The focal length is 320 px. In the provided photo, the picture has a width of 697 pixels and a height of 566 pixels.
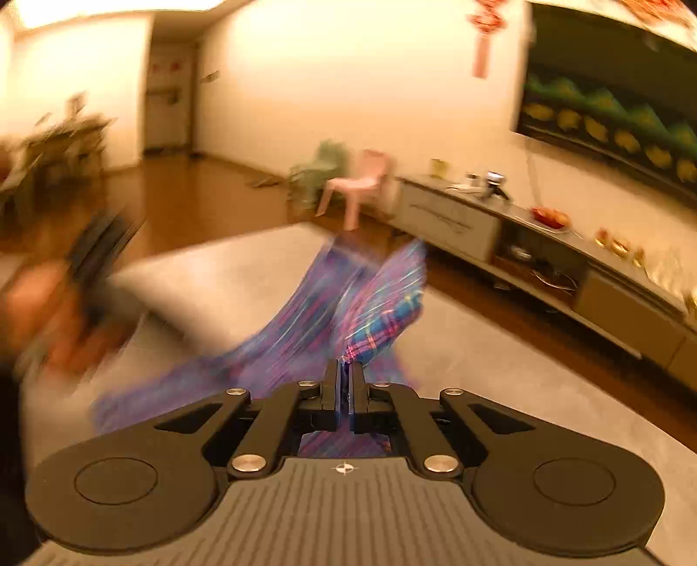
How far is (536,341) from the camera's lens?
1.222m

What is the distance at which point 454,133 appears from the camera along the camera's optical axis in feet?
5.534

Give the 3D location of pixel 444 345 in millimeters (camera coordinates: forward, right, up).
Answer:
(462, 141, -73)

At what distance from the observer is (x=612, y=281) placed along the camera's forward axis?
1014mm

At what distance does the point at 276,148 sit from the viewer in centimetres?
296.1

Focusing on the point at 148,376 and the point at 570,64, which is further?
the point at 570,64

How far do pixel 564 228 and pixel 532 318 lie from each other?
18.10 inches

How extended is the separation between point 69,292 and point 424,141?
2.037 metres

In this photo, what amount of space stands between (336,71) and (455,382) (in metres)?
2.581

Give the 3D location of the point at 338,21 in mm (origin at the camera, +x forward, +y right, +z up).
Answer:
(1940, -84, 2199)

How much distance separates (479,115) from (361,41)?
1.128 m

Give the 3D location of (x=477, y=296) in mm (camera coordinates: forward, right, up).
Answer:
(1495, 619, -6)

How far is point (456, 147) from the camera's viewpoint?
5.596ft

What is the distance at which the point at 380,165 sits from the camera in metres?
2.116

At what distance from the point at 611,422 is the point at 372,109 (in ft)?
7.525

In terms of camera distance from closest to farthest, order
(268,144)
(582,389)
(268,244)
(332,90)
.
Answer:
(582,389)
(268,244)
(332,90)
(268,144)

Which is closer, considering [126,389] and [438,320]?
[126,389]

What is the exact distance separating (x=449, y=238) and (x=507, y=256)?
30.7 cm

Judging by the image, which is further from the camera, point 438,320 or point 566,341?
point 566,341

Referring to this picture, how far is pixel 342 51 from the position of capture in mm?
2032

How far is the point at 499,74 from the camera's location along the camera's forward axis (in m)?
1.346

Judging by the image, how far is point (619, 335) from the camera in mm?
1018

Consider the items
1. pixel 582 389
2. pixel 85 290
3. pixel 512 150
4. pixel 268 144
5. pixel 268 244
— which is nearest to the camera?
pixel 85 290
